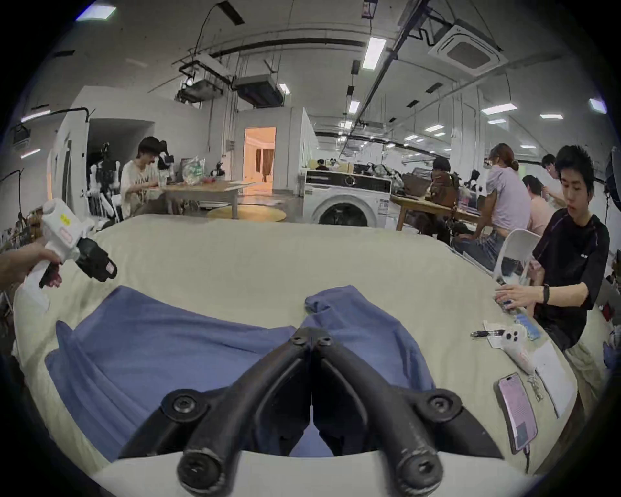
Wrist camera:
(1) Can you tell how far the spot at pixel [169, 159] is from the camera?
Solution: Its depth is about 2569 mm.
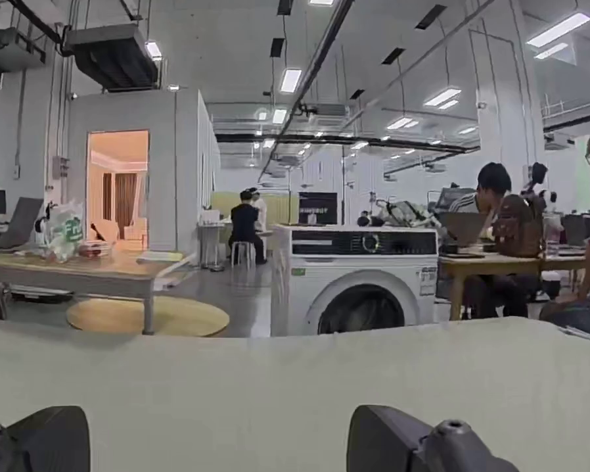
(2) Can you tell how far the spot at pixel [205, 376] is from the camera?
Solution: Its depth is about 688 mm.
